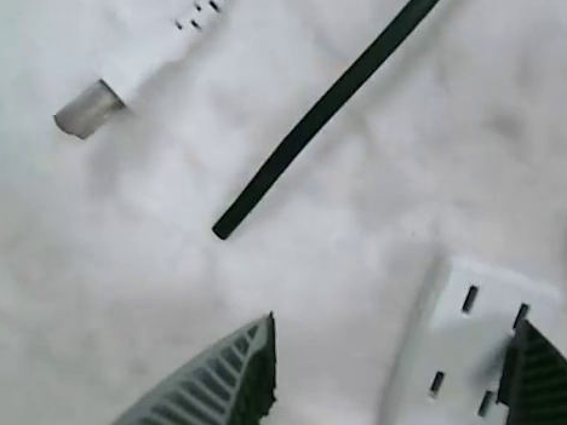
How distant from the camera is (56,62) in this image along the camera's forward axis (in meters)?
0.146

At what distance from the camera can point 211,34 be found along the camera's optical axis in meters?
0.137

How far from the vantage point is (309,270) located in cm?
14.2

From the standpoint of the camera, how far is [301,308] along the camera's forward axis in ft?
0.471

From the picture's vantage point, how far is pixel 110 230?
0.492 ft

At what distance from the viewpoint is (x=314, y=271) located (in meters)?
0.142

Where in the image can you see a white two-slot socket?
[465,352]

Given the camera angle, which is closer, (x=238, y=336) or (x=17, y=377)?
(x=238, y=336)

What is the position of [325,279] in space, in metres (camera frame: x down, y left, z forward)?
(0.017, -0.011, 0.141)

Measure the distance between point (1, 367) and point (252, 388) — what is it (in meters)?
0.096

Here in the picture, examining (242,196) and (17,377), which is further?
(17,377)

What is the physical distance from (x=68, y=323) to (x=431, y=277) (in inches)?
3.97

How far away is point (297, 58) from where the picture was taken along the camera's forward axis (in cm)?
13.4

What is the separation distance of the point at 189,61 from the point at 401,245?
0.070m

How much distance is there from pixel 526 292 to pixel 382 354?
0.039 meters

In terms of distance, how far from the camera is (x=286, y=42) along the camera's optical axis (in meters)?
0.134

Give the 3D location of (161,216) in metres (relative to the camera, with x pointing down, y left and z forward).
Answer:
(0.001, 0.032, 0.147)

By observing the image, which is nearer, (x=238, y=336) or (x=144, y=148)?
(x=238, y=336)
